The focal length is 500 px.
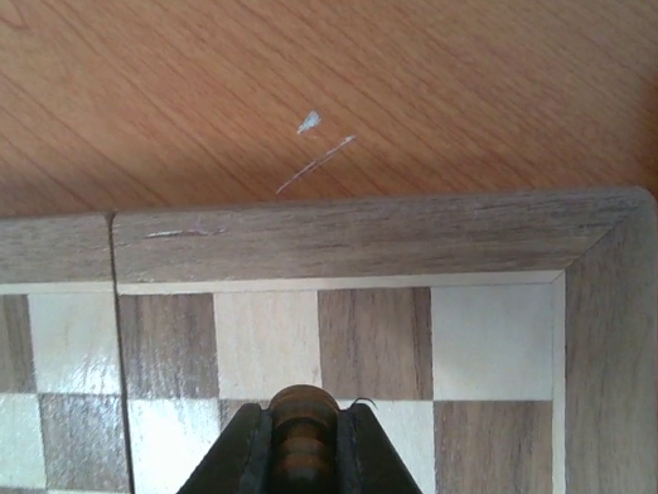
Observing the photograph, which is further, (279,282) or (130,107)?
(130,107)

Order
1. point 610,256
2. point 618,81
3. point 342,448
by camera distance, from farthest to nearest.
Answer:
point 618,81 → point 610,256 → point 342,448

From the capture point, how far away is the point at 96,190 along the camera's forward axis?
0.17 m

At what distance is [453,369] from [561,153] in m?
0.07

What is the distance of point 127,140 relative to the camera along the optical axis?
0.532ft

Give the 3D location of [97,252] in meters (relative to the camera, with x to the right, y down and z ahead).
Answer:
(-0.067, 0.002, 0.139)

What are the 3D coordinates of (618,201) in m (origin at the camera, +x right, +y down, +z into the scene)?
(0.070, -0.011, 0.124)

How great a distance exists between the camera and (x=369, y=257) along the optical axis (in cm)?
13.1

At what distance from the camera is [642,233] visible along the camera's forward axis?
12.4 cm

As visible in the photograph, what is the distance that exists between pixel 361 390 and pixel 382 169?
6.6cm

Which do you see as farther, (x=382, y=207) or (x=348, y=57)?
(x=348, y=57)

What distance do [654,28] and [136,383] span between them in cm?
17.8

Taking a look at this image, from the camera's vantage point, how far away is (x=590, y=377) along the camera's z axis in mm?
127

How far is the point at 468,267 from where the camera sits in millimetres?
128

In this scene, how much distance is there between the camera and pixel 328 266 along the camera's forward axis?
0.13m

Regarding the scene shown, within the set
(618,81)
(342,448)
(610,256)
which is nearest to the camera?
(342,448)

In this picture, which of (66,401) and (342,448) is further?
(66,401)

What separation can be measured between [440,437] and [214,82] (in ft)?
0.41

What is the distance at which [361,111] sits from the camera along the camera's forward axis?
0.503 ft

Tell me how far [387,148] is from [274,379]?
7.7cm

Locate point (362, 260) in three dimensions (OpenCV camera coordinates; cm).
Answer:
(0.9, 0.3, 13.1)

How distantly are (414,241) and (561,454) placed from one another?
67 millimetres

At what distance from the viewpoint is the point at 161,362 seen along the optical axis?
0.456 ft
